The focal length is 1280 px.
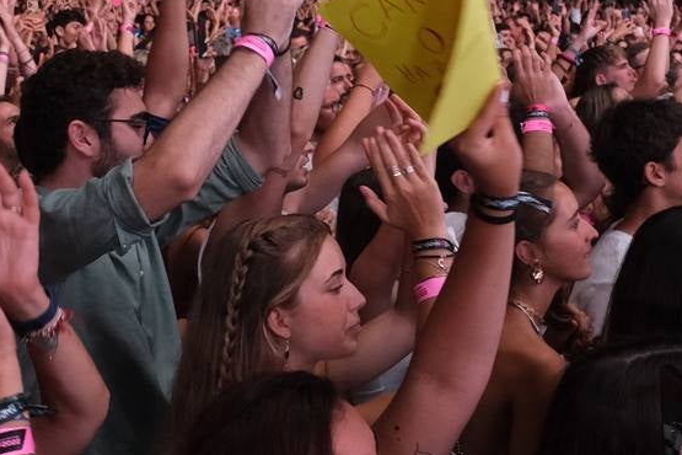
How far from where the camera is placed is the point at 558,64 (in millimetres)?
8980

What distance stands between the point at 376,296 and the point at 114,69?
2.69 feet

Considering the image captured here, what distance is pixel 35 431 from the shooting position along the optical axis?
6.64 feet

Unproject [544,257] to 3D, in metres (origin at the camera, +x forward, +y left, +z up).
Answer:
(2.88, -0.46, -0.07)

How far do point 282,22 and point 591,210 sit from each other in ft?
8.41

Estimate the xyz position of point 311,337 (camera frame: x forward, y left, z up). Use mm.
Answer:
(2340, 54, -198)

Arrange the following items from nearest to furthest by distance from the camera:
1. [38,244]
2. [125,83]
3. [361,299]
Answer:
[38,244]
[361,299]
[125,83]

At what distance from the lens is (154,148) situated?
2.18 metres

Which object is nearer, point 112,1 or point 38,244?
point 38,244

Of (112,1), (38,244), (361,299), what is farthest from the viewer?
(112,1)

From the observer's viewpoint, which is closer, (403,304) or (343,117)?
(403,304)

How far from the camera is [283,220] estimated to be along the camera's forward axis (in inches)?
95.5

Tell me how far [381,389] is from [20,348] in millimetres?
1011

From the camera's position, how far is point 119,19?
8503 millimetres

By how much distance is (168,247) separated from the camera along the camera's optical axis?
3.60 meters

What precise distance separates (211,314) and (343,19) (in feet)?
1.98

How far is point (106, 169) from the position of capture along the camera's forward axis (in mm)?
2895

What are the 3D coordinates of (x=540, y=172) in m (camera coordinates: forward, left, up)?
(3.22, -0.50, 0.14)

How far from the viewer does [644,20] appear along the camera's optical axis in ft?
45.9

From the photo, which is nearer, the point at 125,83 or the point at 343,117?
the point at 125,83

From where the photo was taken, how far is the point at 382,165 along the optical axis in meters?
2.29

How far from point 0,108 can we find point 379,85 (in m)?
1.28

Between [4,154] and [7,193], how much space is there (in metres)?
2.52
